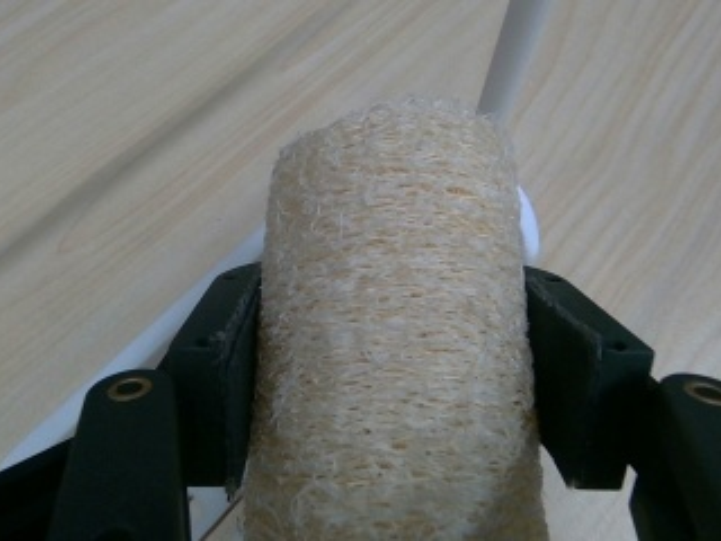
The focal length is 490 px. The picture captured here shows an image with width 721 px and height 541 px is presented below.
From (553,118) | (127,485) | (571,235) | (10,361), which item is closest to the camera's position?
(127,485)

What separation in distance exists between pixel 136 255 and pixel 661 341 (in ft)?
0.513

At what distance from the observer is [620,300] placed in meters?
0.146

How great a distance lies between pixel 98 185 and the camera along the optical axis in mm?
158

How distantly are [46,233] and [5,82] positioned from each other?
7.3cm

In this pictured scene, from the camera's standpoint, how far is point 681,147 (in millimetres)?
173

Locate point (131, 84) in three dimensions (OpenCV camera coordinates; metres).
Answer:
(-0.085, -0.069, 0.178)

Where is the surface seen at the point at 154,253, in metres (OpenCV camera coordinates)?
(-0.064, -0.005, 0.148)

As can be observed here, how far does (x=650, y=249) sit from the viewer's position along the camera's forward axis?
0.154m

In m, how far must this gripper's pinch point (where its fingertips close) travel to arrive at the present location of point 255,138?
0.087

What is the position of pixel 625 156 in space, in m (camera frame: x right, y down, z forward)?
(0.091, -0.039, 0.170)

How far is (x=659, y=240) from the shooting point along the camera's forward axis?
156 millimetres

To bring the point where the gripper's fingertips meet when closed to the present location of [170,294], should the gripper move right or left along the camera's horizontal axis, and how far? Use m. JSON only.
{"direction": "left", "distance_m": 0.062}

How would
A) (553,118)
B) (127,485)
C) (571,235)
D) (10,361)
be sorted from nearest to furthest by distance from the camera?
(127,485) → (10,361) → (571,235) → (553,118)

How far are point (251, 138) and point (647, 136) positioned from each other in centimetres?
13.9

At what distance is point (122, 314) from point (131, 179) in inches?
1.90

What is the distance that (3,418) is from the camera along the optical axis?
125mm

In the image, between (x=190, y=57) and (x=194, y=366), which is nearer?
(x=194, y=366)

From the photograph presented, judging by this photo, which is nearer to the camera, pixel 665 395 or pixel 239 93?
pixel 665 395

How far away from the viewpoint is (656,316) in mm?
145

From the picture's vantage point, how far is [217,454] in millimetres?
67

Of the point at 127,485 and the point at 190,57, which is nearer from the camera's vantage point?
the point at 127,485

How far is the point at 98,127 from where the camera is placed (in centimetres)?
16.9

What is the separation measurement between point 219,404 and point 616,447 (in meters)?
0.056

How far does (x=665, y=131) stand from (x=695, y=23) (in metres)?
0.063

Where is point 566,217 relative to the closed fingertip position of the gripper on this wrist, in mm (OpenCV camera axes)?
(60, -24, 44)

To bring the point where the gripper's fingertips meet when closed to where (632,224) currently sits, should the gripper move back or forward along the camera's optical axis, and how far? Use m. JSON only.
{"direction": "forward", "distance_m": 0.044}
